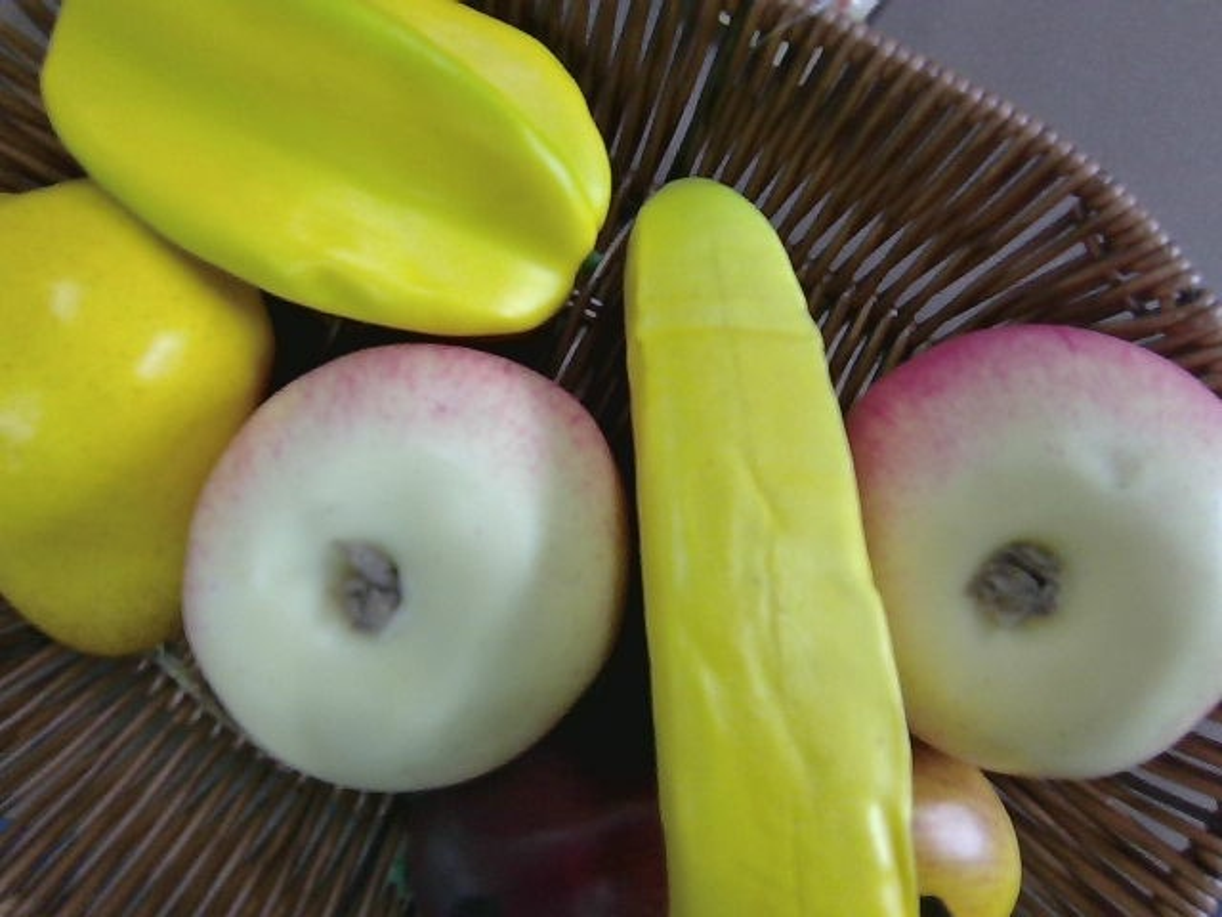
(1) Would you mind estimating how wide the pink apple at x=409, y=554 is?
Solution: 2.8 inches
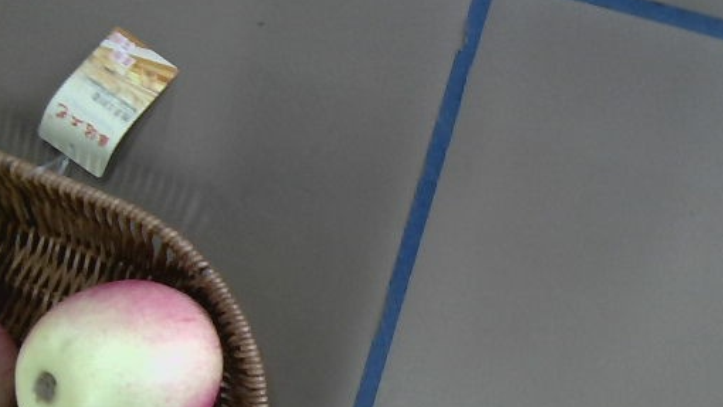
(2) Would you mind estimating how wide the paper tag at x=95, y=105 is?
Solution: 1.6 inches
